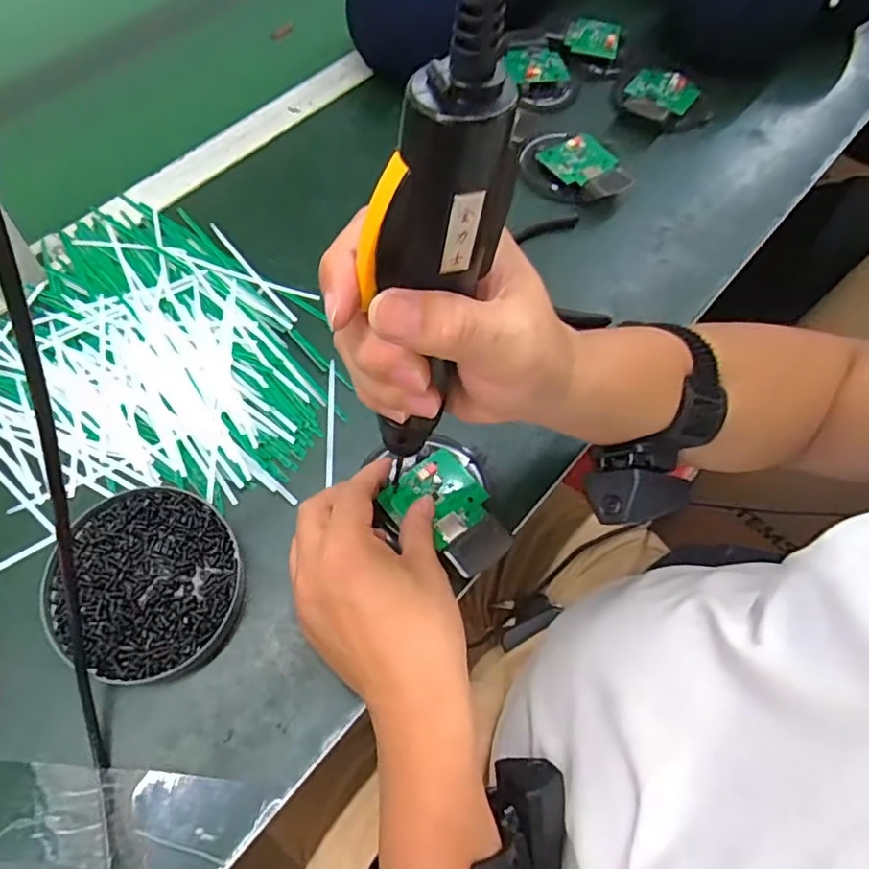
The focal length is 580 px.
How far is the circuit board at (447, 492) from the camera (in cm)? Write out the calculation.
Edge pixels: (396, 526), (473, 466)
Physical span: about 6.2 cm
Apparent span = sqrt((473 - 396)^2 + (526 - 466)^2) = 98 px
Depth = focal length * physical span / apparent span = 580 * 6.2 / 98 = 36.7 cm
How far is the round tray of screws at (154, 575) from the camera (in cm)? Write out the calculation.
Edge pixels: (41, 587), (243, 587)
Physical span: about 12.1 cm
Apparent span = 243 - 41 = 202 px
Depth = focal length * physical span / apparent span = 580 * 12.1 / 202 = 34.7 cm
